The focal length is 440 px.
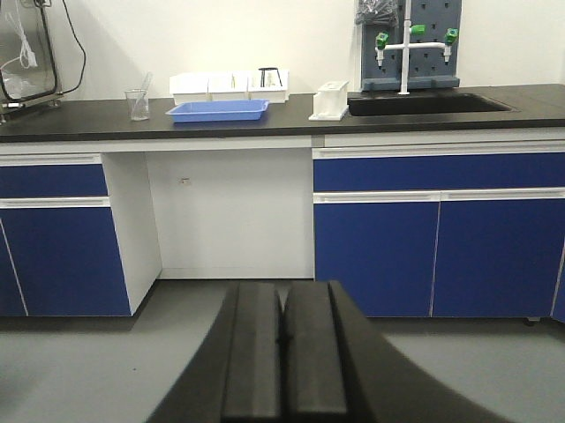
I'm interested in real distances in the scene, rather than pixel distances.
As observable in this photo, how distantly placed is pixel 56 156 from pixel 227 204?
2.100 feet

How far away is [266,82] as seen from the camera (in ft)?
5.693

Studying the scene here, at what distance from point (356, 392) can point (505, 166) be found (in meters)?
1.372

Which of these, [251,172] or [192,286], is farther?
[192,286]

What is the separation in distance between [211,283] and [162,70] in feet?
3.187

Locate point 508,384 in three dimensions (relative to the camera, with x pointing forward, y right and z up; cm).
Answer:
(127.3, 65.6, -53.6)

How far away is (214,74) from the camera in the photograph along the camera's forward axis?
1781 mm

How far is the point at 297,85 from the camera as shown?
1929 mm

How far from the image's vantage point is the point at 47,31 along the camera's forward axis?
6.022 feet

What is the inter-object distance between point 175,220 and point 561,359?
1.428m

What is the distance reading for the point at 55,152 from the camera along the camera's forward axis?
53.59 inches

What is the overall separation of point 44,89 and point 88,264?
0.805m

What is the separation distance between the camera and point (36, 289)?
1554 millimetres

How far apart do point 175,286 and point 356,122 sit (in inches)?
42.70

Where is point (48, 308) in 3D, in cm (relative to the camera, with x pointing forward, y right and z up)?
(157.8, -83.0, -39.3)

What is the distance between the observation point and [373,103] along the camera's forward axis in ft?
5.612

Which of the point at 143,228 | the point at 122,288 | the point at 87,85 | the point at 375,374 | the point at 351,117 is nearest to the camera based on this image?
the point at 375,374

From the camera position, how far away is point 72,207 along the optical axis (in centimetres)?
143.2

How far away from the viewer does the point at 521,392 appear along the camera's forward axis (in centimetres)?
124.3

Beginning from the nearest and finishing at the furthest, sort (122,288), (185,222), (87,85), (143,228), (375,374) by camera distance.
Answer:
1. (375,374)
2. (122,288)
3. (143,228)
4. (185,222)
5. (87,85)

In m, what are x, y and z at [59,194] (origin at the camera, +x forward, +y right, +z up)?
(1.420, -0.711, 0.015)

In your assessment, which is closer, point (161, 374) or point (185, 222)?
point (161, 374)

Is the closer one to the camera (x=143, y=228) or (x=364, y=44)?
(x=143, y=228)
